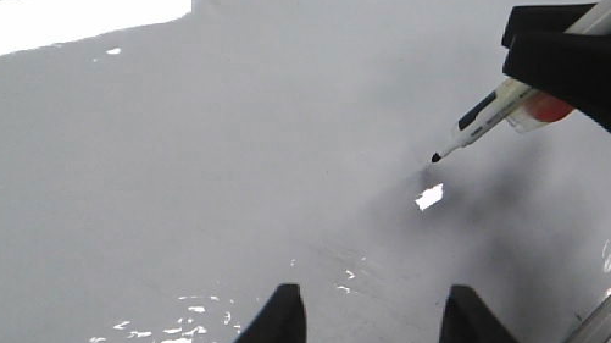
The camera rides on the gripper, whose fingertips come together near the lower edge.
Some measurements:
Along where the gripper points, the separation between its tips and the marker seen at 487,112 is 20.8 centimeters.
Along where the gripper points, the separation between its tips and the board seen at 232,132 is 17.7 centimeters.
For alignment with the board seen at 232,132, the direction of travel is left.
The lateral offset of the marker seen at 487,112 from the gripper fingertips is 6.1 centimeters to the right.
